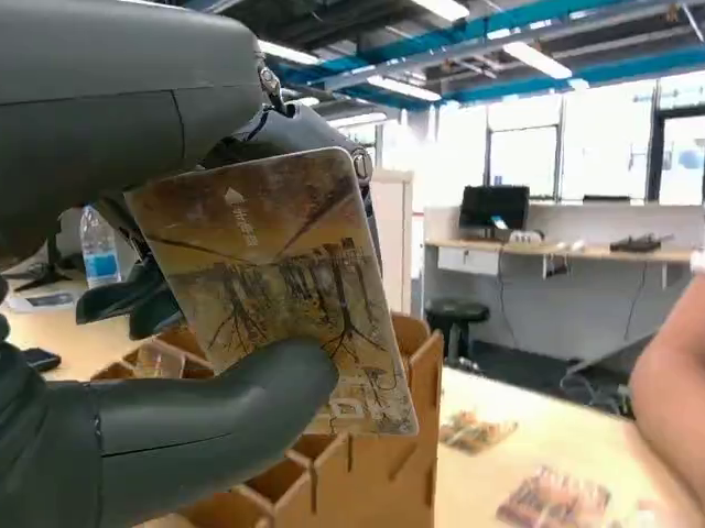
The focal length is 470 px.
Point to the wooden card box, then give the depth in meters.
379,451, 0.230 m
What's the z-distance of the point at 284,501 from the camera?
It's roughly 0.188 m from the lens.
